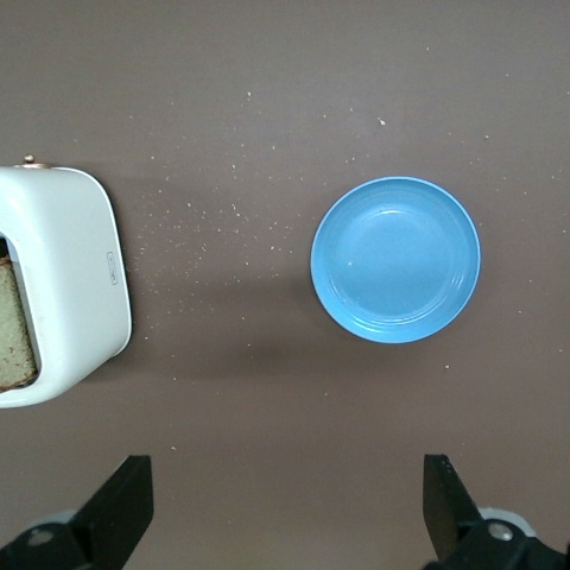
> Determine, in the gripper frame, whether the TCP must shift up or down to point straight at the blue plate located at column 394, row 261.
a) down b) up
b) up
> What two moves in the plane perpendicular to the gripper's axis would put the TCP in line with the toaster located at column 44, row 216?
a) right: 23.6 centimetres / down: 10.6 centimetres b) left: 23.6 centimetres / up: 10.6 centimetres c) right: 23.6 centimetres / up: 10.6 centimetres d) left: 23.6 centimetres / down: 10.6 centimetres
b) left: 23.6 centimetres / up: 10.6 centimetres
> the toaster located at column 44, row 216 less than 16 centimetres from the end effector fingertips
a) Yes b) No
b) No
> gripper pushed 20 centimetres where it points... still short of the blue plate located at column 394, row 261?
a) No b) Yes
b) Yes
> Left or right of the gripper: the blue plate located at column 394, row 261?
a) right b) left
a) right
